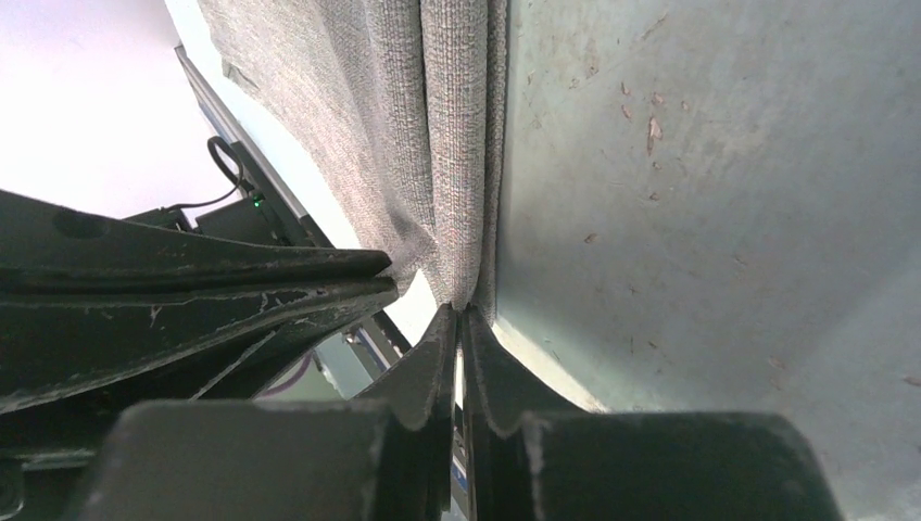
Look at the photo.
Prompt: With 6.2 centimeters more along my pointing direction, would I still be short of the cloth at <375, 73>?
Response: No.

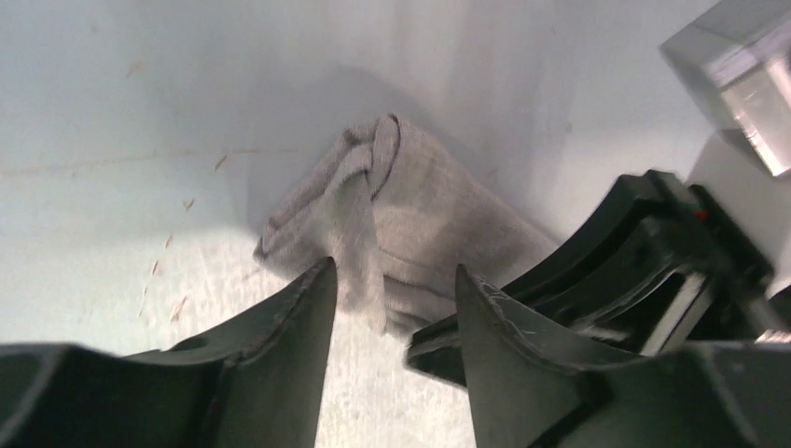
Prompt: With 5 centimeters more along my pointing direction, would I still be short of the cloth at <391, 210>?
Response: No.

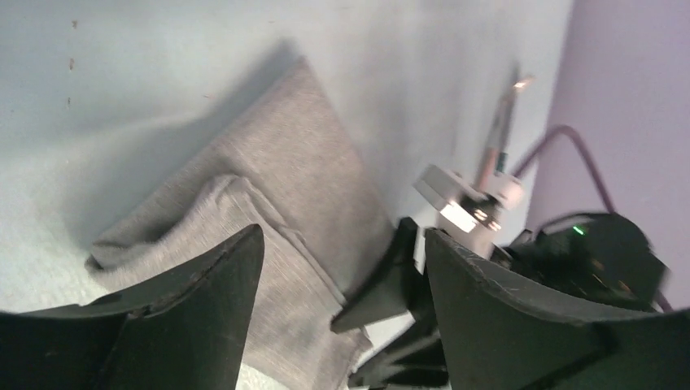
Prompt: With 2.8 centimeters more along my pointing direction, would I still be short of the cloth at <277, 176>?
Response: Yes.

